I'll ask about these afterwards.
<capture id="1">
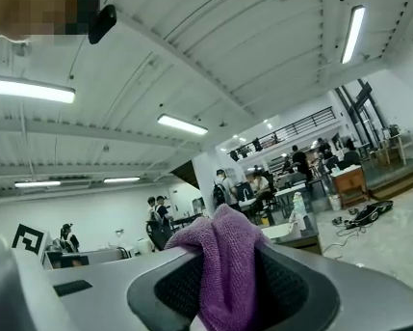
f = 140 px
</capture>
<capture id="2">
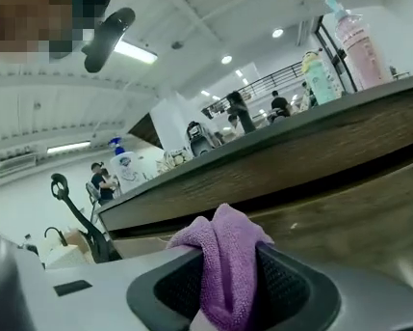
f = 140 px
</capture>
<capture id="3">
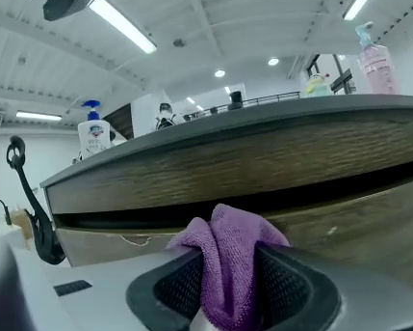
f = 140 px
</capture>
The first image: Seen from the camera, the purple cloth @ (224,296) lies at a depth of 0.07 m.
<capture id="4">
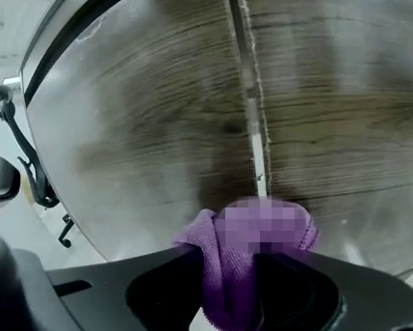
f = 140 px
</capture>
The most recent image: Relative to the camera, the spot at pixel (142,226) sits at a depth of 0.17 m.
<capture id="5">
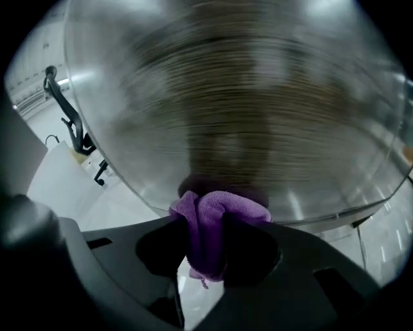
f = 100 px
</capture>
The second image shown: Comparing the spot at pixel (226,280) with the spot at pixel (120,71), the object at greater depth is the spot at pixel (120,71).
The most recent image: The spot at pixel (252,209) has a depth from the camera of 0.09 m.
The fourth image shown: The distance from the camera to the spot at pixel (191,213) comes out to 0.14 m.
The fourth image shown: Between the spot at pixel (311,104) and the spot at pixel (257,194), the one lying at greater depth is the spot at pixel (257,194).
